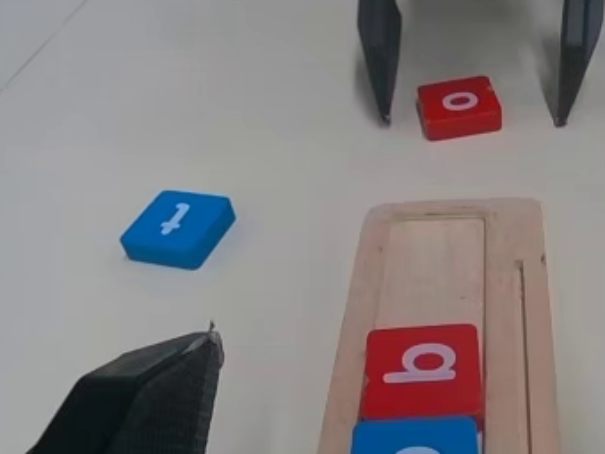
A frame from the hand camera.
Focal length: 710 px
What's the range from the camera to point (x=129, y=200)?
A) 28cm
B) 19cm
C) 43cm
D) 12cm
A
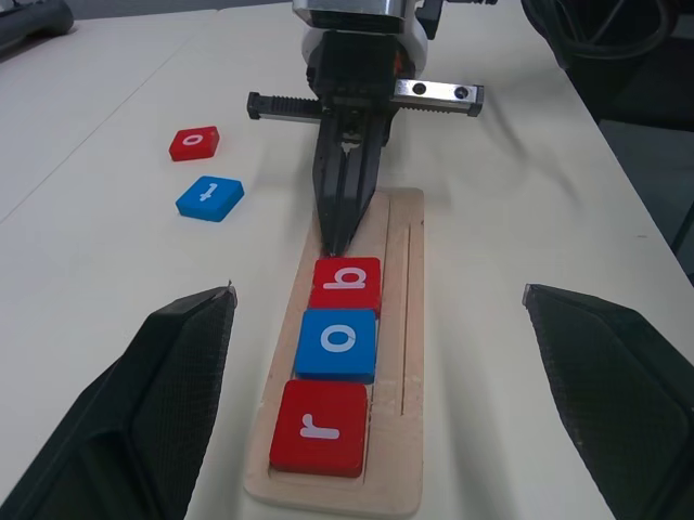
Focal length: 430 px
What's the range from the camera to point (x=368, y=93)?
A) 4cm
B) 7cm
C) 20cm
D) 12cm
C
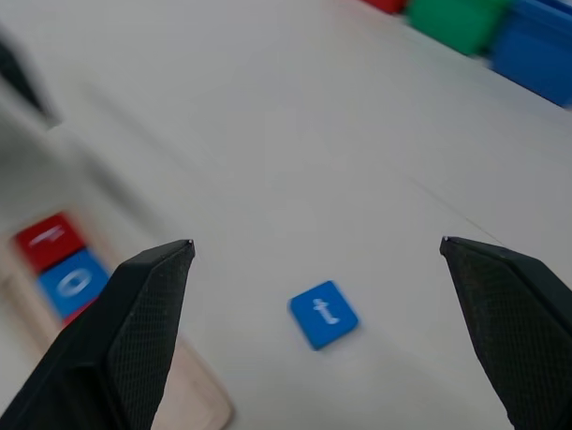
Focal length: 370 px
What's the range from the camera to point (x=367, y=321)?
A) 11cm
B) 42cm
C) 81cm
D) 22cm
D
